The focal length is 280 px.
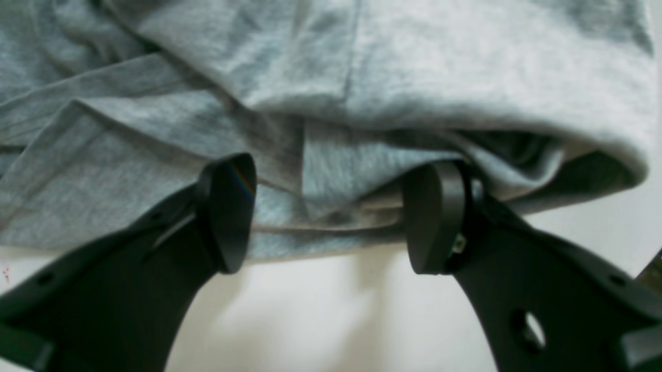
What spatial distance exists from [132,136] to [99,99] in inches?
0.82

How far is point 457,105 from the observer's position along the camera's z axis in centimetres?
7.8

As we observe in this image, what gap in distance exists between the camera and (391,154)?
3.39 inches

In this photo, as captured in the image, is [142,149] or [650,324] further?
[142,149]

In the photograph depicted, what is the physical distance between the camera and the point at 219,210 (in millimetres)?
85

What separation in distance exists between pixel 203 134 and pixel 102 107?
0.155 feet

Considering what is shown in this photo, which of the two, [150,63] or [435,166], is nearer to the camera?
[435,166]

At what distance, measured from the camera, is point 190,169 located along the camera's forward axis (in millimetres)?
152

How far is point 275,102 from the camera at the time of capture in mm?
97

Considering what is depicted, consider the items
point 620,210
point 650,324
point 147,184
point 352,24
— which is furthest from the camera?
point 147,184

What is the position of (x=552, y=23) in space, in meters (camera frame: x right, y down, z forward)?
(0.072, -0.055, 0.092)

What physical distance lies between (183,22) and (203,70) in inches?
0.78

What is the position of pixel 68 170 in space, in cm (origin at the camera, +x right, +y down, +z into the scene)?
(-15.1, -1.1, 15.6)

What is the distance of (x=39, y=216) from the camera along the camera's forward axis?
169 millimetres

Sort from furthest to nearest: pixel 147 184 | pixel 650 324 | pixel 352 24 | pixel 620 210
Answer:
pixel 147 184 → pixel 620 210 → pixel 352 24 → pixel 650 324

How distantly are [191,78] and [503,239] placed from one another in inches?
5.50

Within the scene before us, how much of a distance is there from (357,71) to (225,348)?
0.21 m

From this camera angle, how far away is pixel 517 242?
0.07 metres

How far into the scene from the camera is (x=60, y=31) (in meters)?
0.13

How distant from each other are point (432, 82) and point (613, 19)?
0.243 ft

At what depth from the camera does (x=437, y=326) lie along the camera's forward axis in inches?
6.21

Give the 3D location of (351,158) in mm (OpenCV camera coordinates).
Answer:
(6, -11, 100)

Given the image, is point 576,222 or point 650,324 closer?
point 650,324
